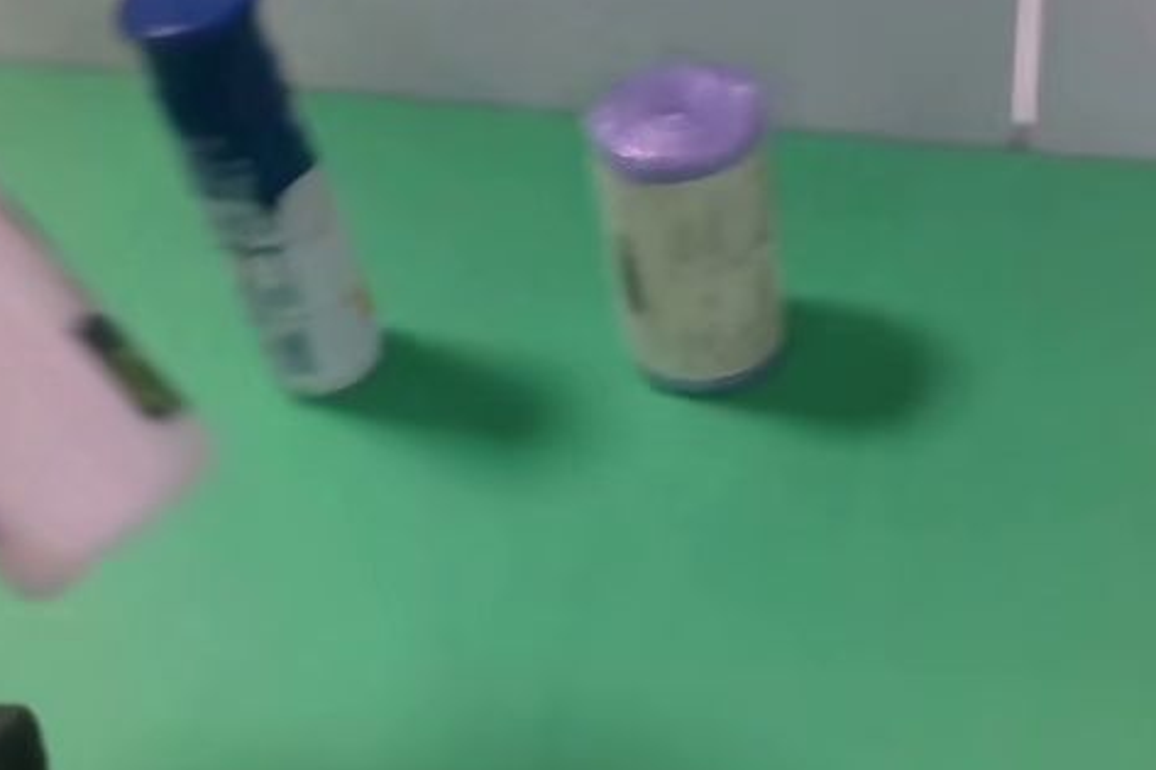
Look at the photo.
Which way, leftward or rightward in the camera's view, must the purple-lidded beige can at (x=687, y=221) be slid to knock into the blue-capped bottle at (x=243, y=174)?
Leftward.
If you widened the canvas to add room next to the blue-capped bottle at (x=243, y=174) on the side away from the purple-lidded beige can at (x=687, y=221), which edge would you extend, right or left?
Left.
